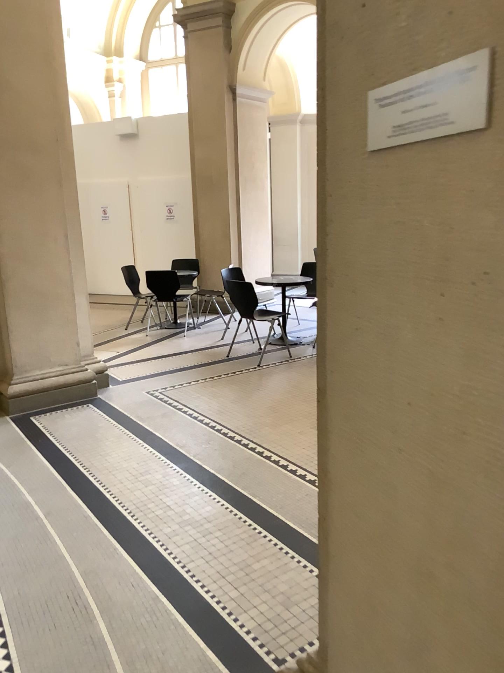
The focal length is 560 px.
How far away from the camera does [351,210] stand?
923mm

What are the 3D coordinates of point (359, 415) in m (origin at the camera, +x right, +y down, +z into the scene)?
(0.19, 0.14, 0.97)

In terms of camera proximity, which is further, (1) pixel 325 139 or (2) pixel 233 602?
(2) pixel 233 602

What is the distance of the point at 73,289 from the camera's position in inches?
178

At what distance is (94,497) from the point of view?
9.69ft

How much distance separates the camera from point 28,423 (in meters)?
4.09

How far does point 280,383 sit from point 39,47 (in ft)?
10.4

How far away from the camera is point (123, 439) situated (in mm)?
3740

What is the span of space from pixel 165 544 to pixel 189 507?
1.09ft

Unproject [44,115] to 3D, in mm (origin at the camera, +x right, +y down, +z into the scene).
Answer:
(-1558, -1633, 4160)

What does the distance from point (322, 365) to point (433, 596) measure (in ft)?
1.55

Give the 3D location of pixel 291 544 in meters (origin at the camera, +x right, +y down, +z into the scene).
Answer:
(0.17, 0.93, 2.48)

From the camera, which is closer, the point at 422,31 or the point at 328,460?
the point at 422,31

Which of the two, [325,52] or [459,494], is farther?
[325,52]

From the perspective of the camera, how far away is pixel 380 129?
812 mm

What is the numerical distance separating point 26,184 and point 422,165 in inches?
158

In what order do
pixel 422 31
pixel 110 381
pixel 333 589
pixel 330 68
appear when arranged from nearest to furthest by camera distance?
pixel 422 31 < pixel 330 68 < pixel 333 589 < pixel 110 381

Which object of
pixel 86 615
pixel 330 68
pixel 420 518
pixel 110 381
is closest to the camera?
pixel 420 518

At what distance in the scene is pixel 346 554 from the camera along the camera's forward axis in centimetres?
107

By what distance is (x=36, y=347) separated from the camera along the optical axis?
14.4 feet

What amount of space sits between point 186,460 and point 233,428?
0.56 meters

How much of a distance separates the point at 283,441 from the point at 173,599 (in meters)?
1.59

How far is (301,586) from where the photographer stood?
7.26ft
